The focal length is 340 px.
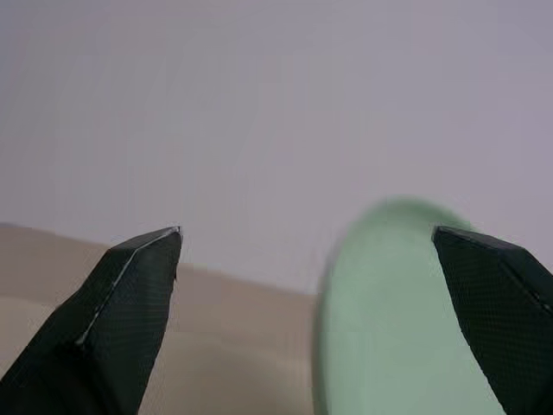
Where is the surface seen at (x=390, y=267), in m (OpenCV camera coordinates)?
(0.055, 0.028, 0.164)

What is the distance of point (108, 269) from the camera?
0.068 metres

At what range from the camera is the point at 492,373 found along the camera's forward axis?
0.248 feet

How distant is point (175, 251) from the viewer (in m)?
0.097

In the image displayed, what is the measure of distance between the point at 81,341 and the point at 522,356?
3.19 inches

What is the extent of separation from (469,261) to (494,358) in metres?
0.022

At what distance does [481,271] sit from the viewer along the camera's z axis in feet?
0.260

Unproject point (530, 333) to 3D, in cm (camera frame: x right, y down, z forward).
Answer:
(4.8, 2.4, 6.4)

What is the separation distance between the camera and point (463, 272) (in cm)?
8.7

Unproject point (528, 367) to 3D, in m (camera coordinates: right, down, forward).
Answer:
(0.048, 0.031, 0.065)

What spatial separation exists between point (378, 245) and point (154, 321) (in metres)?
0.117

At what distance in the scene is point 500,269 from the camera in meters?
0.072

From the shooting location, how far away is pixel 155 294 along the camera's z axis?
0.080m

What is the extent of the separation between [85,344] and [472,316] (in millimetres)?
84

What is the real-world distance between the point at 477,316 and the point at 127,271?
0.080 meters

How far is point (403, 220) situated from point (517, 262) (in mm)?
108

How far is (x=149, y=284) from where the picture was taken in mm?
77

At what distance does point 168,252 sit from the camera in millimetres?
91
